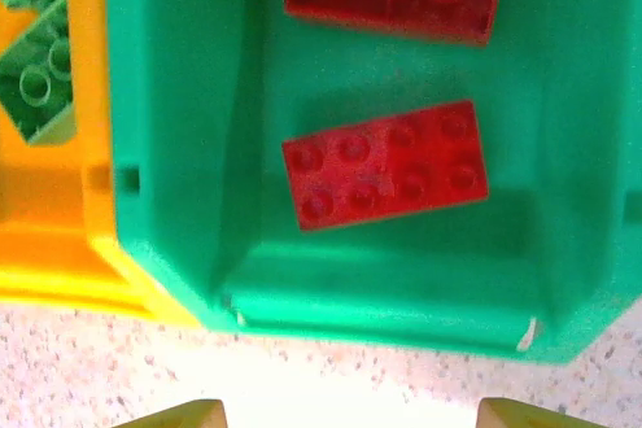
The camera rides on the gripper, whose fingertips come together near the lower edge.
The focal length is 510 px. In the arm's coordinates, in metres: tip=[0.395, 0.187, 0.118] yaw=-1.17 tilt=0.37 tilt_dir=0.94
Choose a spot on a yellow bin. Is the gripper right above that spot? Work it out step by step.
Yellow bin: pixel (20, 214)
Spot straight below the gripper: (390, 319)
Gap right in the picture: about -0.159 m
Gap up in the picture: about 0.028 m
Picture right, in the arm's axes = (cos(yaw), sin(yaw)) = (cos(-1.17), sin(-1.17)) = (0.390, -0.921)
Picture up, in the arm's axes = (-sin(yaw), cos(yaw)) = (0.921, 0.390)
Move = gap right * picture right + gap up * picture up = -0.159 * (0.390, -0.921) + 0.028 * (0.921, 0.390) = (-0.036, 0.157) m
Target = tip + move = (0.395, 0.187) + (-0.036, 0.157) = (0.359, 0.344) m
Length of the move = sqrt((-0.036)^2 + 0.157^2) = 0.161 m
Lined up (within 0.02 m)? 0.161 >= 0.02, so no
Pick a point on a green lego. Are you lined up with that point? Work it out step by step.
Green lego: pixel (27, 78)
Spot straight below the gripper: (390, 319)
Gap right in the picture: about -0.131 m
Gap up in the picture: about 0.080 m
Picture right, in the arm's axes = (cos(yaw), sin(yaw)) = (cos(-1.17), sin(-1.17)) = (0.390, -0.921)
Picture up, in the arm's axes = (-sin(yaw), cos(yaw)) = (0.921, 0.390)
Move = gap right * picture right + gap up * picture up = -0.131 * (0.390, -0.921) + 0.080 * (0.921, 0.390) = (0.023, 0.152) m
Target = tip + move = (0.395, 0.187) + (0.023, 0.152) = (0.418, 0.339) m
Length of the move = sqrt(0.023^2 + 0.152^2) = 0.154 m
Lined up (within 0.02 m)? 0.154 >= 0.02, so no
